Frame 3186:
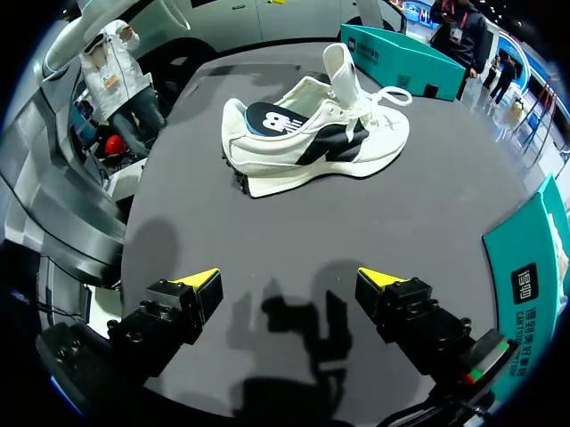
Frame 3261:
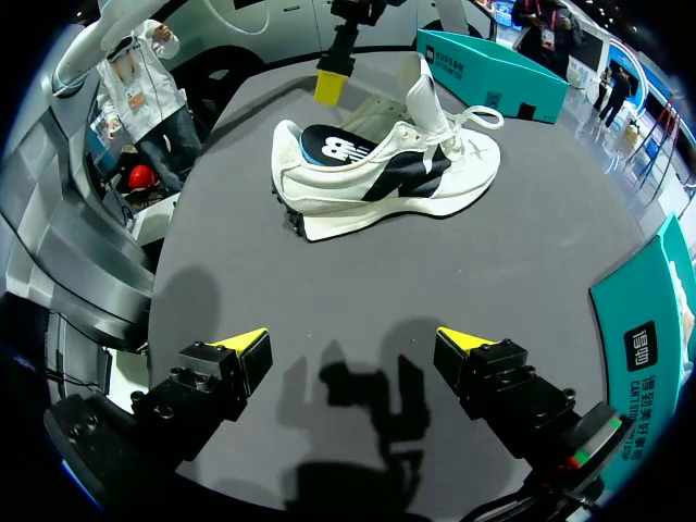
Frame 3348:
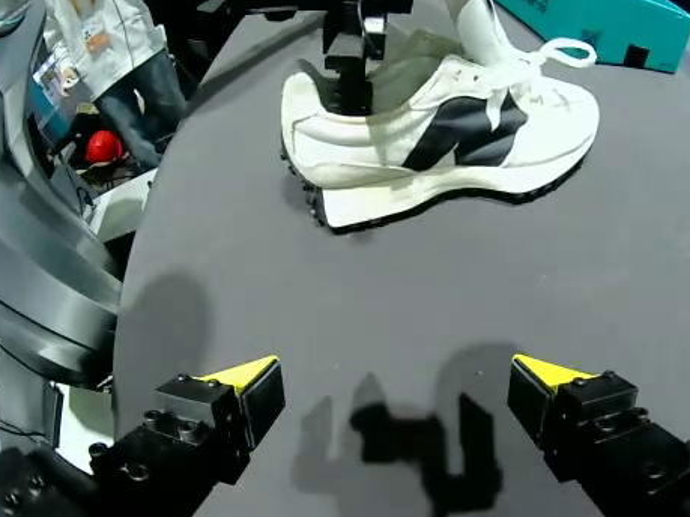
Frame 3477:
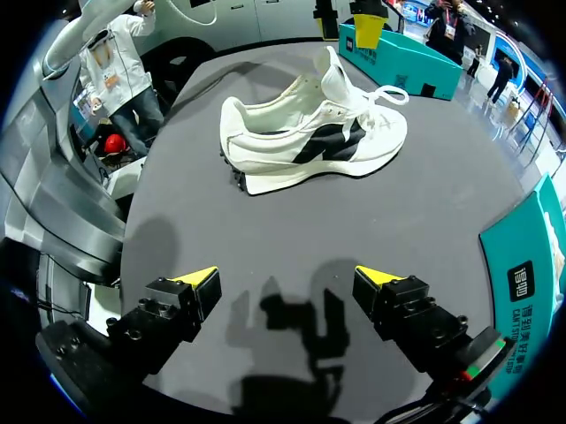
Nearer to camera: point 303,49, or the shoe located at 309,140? Pretty sure it's the shoe located at 309,140.
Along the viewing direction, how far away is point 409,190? Maybe 23.8 cm.
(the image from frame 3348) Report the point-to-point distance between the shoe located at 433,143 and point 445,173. Best guess: 3.6 cm.
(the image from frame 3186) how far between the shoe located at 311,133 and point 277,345 Roughly 23.5 cm in a straight line.
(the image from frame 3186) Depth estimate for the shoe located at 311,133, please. It's roughly 18.9 cm from the lens.
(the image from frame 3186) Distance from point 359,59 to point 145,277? Looks like 76.9 cm.
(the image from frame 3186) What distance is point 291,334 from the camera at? 17.2 cm from the camera.
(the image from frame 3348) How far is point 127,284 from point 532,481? I'd say 42.4 cm.
